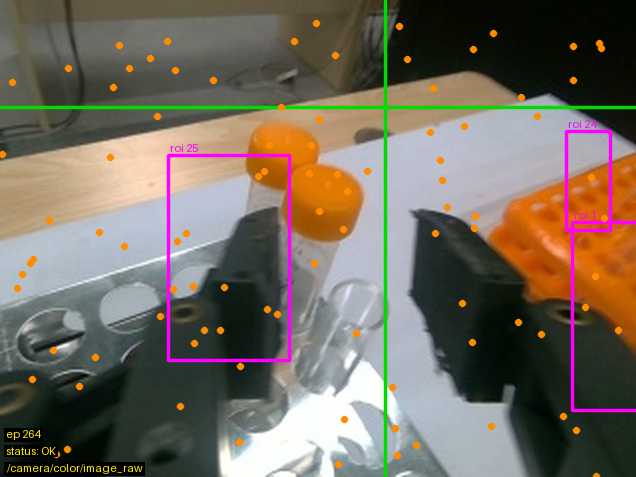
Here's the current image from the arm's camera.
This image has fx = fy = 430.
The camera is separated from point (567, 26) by 1.044 m.
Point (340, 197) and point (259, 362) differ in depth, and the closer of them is point (259, 362).
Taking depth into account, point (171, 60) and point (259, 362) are 1.999 m apart.
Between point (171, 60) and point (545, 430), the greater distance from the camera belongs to point (171, 60).
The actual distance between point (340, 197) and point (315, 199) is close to 0.007 m.
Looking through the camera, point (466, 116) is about 0.483 m away.
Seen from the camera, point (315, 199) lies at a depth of 0.109 m.
